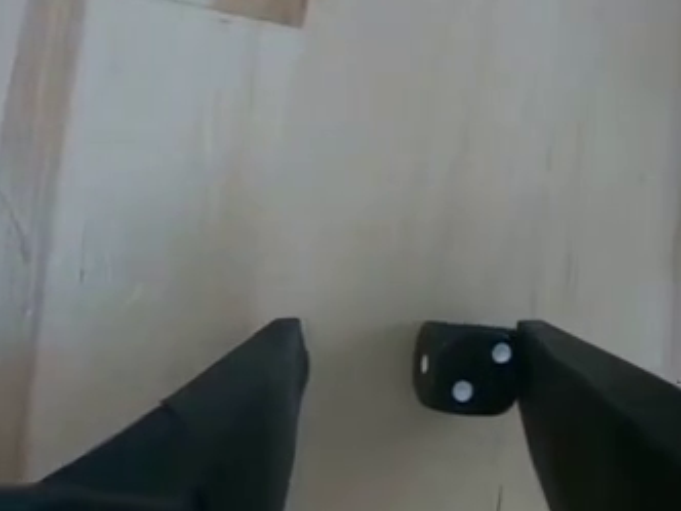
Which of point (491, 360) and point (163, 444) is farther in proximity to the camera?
point (491, 360)

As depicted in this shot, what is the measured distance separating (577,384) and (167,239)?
6.2 cm

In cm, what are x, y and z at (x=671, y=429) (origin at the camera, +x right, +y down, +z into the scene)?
(3.4, 1.8, 6.8)

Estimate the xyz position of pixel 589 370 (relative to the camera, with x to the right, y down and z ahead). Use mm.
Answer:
(32, 15, 84)

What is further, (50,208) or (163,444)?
(50,208)

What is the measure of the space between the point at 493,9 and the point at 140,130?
0.062 meters

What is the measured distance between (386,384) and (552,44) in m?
0.065

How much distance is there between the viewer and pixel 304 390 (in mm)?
105

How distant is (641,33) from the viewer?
4.58 inches

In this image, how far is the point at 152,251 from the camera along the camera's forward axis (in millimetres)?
102

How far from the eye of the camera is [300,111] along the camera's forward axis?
10.6 centimetres

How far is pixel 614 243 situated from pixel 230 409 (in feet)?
0.249

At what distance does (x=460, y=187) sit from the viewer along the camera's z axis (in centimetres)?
11.0

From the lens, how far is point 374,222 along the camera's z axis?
4.25 inches

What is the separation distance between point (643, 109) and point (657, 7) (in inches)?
0.75

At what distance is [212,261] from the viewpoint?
0.339 ft

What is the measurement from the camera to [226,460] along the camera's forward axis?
65 millimetres

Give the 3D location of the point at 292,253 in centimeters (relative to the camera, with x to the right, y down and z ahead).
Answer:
(-0.8, 0.0, 10.6)

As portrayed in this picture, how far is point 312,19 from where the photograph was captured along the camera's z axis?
106mm

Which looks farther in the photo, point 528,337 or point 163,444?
point 528,337

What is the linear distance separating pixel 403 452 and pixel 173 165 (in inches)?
2.31
